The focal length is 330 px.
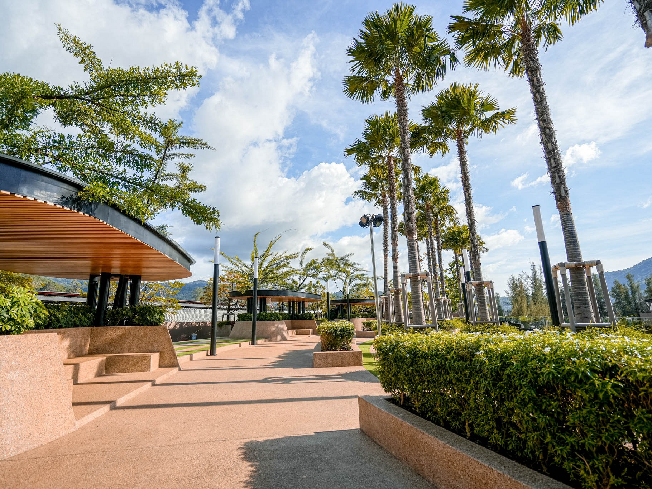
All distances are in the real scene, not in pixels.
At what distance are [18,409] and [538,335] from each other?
18.1 ft

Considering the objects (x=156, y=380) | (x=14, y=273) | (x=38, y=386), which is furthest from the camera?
(x=14, y=273)

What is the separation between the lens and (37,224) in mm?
5374

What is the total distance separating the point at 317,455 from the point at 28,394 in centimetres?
342

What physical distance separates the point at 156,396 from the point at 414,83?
1290 centimetres

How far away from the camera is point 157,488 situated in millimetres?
2758

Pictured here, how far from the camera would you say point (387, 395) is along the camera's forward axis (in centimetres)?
530

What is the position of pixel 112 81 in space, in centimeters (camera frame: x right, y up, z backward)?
(-378, 287, -564)

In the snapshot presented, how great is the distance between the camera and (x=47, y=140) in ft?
19.2

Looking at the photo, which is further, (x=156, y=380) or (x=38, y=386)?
(x=156, y=380)

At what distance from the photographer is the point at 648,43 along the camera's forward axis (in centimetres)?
464

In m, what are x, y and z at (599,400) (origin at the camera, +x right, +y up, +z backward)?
(1.53, -0.87, -1.88)

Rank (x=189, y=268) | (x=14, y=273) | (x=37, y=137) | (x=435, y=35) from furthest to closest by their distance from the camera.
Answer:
(x=14, y=273) > (x=435, y=35) > (x=189, y=268) > (x=37, y=137)

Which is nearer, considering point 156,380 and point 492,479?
point 492,479

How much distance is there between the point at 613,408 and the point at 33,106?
7.93 meters

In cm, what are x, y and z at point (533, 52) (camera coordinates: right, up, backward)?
(556, 516, -898)

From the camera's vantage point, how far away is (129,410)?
205 inches

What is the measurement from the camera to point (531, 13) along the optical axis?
9311mm

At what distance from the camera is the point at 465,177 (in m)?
14.5

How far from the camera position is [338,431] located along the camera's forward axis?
4.16 meters

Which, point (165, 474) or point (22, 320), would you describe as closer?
point (165, 474)

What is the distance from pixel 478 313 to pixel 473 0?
12.1 metres

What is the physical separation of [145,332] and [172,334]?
14.8m
